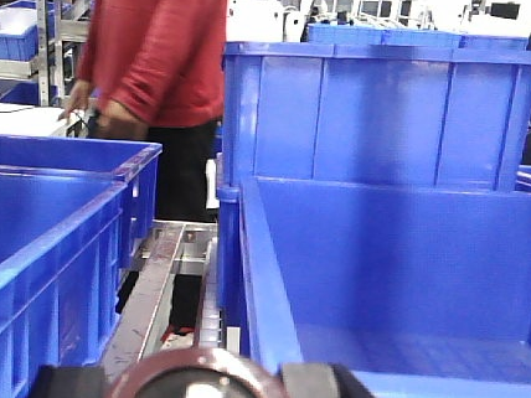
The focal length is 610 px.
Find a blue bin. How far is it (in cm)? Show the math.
Pixel: (376, 114)
Opposite edges: (224, 113), (527, 119)
Size in the image = sqrt((527 - 224)^2 + (119 - 113)^2) = 303 px
Real size: about 31.2 cm
Depth = focal length * real size / size in the image = 610 * 31.2 / 303 = 62.8 cm
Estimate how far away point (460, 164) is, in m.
0.650
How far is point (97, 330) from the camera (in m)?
0.601
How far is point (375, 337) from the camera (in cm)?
66.1
